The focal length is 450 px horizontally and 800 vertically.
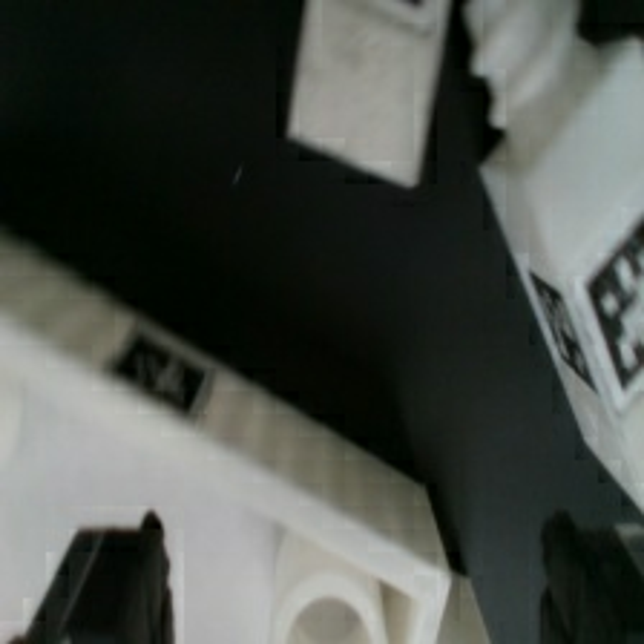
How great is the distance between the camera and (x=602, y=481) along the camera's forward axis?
0.150 meters

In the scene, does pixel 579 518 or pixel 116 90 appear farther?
pixel 579 518

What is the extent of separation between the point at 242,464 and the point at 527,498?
0.095 m

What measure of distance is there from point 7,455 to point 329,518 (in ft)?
0.350

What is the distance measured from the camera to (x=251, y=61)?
0.130 metres

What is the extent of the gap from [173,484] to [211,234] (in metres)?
0.048

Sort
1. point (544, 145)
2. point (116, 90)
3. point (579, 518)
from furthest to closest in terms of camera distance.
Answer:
1. point (579, 518)
2. point (116, 90)
3. point (544, 145)

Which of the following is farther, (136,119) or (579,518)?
(579,518)

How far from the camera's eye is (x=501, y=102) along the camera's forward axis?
0.115 meters

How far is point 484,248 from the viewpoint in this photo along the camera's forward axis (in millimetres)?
139

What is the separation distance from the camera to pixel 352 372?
0.470 feet

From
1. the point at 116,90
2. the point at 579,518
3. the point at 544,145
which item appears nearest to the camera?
the point at 544,145

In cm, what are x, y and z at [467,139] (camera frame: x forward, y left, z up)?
(13.4, -4.2, 3.0)

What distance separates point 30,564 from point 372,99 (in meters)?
0.139

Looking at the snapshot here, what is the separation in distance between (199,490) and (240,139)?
64 millimetres

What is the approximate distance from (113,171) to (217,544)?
73 mm

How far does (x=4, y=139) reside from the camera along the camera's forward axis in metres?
0.132

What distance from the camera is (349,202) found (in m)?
0.136

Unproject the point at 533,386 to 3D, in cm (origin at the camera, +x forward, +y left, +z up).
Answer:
(14.5, -6.6, -1.3)

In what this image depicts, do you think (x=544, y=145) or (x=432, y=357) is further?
(x=432, y=357)

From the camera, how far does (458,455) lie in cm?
14.8

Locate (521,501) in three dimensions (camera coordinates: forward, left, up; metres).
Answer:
(0.151, -0.064, -0.034)

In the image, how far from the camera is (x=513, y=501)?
0.151m
